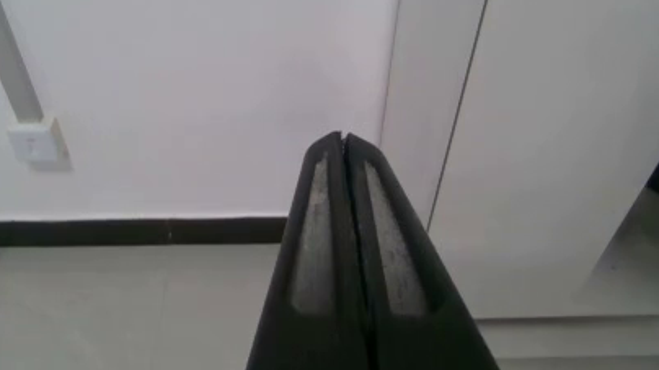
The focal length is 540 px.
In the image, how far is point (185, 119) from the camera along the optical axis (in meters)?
0.88

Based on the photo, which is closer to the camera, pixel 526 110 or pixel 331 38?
pixel 526 110

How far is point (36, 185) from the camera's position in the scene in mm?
940

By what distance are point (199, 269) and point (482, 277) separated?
0.53 metres

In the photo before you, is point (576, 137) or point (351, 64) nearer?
point (576, 137)

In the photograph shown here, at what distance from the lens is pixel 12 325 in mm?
916

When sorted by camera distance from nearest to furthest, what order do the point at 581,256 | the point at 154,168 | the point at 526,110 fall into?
1. the point at 526,110
2. the point at 581,256
3. the point at 154,168

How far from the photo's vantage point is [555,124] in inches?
23.22

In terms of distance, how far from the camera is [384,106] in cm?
89.7

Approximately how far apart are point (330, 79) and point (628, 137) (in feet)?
1.41

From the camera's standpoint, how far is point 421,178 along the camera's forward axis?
676 millimetres

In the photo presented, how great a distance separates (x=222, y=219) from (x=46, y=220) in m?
0.34

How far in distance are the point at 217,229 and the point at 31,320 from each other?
0.37 metres

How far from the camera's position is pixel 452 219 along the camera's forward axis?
0.68 m

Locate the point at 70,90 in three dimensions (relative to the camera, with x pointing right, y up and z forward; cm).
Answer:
(-41.6, 15.2, 82.2)

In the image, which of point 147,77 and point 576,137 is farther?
point 147,77

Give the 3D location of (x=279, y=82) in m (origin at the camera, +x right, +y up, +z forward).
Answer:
(-0.083, 0.166, 0.850)

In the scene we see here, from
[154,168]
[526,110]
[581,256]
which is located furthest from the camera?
[154,168]

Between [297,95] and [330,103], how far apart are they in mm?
57

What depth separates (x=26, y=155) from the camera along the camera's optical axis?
86.4cm

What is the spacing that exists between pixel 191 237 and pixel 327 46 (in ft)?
1.55

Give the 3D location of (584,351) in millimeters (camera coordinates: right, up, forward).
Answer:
(460, -301, 989)

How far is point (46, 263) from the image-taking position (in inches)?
39.38
